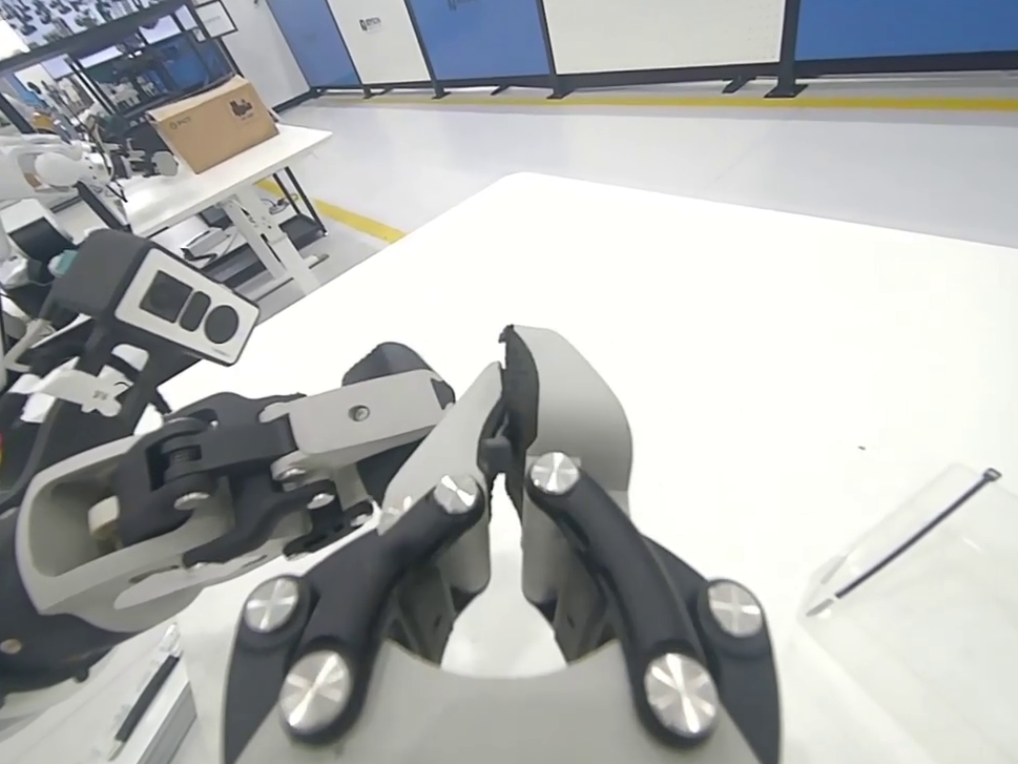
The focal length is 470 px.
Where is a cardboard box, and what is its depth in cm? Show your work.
Location: (211, 126)
Edges: (168, 145), (262, 100)
Size in the image = sqrt((262 - 168)^2 + (145 - 100)^2) = 104 px
Actual size ≈ 30.2 cm
Distance = focal length * actual size / size in the image = 470 * 30.2 / 104 = 136.5 cm
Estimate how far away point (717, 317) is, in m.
0.375
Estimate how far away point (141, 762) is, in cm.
77.4
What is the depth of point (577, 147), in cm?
221.5
